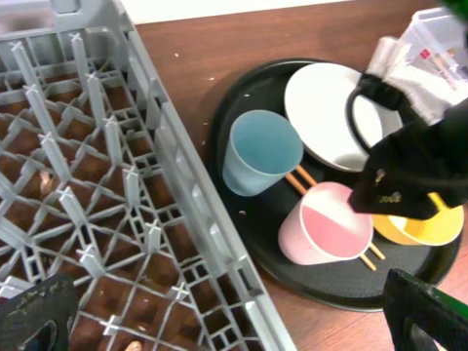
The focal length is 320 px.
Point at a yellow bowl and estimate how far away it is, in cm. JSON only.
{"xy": [433, 232], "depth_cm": 39.5}
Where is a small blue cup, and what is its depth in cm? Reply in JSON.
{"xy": [264, 146], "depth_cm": 36.7}
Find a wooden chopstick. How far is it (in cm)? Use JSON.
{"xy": [294, 183], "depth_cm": 40.1}
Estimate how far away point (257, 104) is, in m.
0.449
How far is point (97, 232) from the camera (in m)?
0.319
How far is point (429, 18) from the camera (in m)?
0.488
